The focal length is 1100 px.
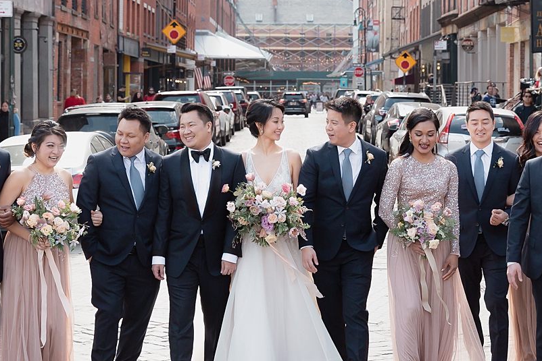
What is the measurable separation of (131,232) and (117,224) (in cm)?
10

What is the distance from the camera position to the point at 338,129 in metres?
6.91

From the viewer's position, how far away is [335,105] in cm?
694

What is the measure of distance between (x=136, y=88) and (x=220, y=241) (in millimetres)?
50938

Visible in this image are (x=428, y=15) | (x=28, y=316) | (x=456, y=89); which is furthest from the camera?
(x=428, y=15)

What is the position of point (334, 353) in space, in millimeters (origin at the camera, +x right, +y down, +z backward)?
(397, 1093, -6945)

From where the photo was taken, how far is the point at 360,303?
274 inches

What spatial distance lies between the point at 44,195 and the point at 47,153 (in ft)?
0.89

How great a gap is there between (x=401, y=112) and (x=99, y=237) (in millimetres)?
21017

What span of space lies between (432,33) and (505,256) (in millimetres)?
59593

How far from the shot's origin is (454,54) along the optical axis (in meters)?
57.6

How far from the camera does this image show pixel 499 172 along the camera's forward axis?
7267 mm

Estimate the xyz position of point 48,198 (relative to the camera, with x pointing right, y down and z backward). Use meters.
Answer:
(-1.37, 0.11, -6.72)

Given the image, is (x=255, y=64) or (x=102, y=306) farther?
(x=255, y=64)

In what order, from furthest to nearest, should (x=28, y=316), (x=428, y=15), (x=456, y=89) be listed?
(x=428, y=15)
(x=456, y=89)
(x=28, y=316)

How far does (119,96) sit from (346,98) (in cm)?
3967

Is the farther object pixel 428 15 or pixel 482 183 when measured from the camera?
pixel 428 15

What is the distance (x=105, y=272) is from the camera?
22.7 feet

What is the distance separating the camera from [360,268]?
700 cm

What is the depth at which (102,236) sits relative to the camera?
6.95m

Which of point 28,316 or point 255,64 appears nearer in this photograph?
point 28,316

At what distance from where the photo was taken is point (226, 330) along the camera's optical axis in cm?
690

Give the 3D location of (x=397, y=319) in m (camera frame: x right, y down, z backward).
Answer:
(0.80, 0.87, -6.94)
